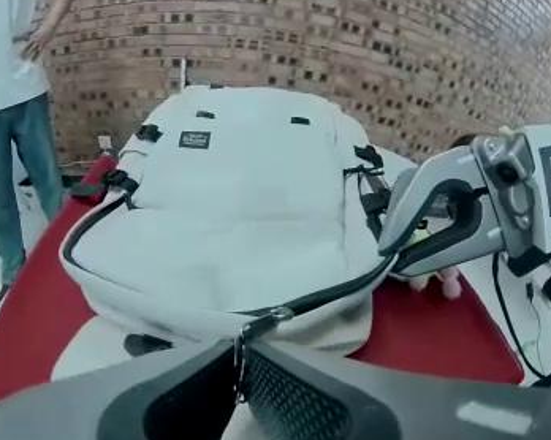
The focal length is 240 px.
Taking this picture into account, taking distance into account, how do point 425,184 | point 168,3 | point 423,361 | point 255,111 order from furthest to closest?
point 168,3 → point 255,111 → point 423,361 → point 425,184

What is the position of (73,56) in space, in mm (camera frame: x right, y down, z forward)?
(-1105, -959, 908)

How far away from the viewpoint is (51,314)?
16.4 cm

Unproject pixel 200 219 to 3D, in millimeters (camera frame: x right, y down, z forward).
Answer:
(-82, -1, 253)

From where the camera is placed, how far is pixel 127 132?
1.269m

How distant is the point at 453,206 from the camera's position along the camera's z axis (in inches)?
8.13

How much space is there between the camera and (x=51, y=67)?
0.900 m

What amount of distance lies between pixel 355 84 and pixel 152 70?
1.139 meters

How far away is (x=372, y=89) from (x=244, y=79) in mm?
745

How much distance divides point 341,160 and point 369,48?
4.173 ft

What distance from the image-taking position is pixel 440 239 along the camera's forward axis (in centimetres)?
19.3

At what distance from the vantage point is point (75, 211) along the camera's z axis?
0.874 ft

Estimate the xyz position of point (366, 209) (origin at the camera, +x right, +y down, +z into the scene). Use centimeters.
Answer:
(10.0, -1.1, 26.1)

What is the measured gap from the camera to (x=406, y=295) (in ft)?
0.928

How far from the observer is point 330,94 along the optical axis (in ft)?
4.252

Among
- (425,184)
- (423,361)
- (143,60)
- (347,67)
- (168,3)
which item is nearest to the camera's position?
(425,184)

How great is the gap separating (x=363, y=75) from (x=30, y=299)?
1.599 meters

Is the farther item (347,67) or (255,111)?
(347,67)

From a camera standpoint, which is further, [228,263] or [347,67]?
[347,67]

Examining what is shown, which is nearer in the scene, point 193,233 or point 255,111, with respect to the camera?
point 193,233

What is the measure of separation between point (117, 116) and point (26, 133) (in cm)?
69.7

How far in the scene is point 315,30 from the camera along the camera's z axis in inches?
42.11

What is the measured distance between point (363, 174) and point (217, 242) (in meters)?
0.203
